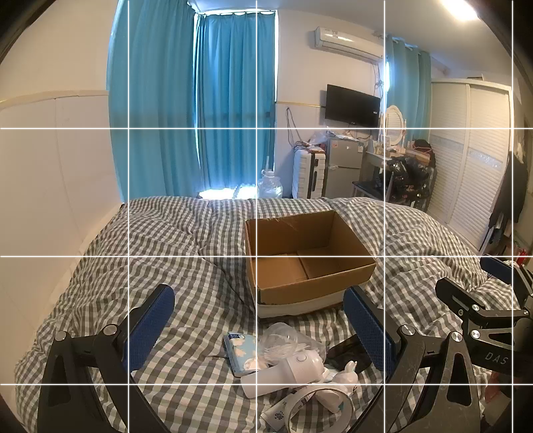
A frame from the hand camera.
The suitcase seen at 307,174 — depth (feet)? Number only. 6.6
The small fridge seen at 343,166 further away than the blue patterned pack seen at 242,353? Yes.
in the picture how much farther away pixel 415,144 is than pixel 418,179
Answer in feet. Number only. 2.6
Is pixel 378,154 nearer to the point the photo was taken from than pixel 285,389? No.
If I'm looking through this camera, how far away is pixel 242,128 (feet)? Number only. 7.3
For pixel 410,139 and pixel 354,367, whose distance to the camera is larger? pixel 410,139
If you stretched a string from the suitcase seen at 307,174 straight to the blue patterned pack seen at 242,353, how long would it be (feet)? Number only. 6.5
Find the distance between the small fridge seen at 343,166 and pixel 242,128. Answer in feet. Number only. 4.1
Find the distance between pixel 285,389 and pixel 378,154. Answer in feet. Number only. 8.3
